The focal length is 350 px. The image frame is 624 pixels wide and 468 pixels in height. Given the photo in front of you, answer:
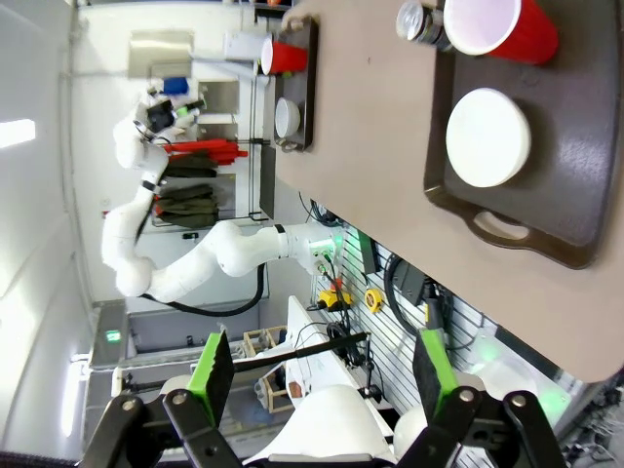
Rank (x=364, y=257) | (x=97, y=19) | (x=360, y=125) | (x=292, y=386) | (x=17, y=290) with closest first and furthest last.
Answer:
(x=360, y=125), (x=364, y=257), (x=292, y=386), (x=17, y=290), (x=97, y=19)

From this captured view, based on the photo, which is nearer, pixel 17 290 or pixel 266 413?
pixel 17 290

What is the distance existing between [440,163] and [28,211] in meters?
3.669

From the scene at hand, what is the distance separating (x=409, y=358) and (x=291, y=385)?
0.885m

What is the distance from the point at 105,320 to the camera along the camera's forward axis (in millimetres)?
4148

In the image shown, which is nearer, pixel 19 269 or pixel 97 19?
pixel 19 269

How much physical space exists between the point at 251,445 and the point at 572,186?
154.01 inches

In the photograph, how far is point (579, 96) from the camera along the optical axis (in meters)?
0.278

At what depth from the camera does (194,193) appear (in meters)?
4.149

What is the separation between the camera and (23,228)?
99.04 inches

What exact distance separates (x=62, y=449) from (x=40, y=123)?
3404mm

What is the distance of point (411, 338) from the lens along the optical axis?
84.9cm

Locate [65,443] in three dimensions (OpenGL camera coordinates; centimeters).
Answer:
(-267.3, -213.9, -262.8)

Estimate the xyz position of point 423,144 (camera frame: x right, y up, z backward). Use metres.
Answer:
(0.172, 0.157, -0.538)

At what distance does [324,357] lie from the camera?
1195 mm

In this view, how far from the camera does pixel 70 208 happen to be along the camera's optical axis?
361.3cm

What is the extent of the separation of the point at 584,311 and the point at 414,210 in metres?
0.331

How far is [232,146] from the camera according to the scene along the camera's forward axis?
4030 mm

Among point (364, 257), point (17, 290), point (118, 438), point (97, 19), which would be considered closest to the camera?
point (118, 438)

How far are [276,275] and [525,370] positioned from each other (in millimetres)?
3841

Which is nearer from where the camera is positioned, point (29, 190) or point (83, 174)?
point (29, 190)

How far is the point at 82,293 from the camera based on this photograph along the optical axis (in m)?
3.867

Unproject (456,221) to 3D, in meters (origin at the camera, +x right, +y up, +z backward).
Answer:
(0.205, 0.030, -0.493)
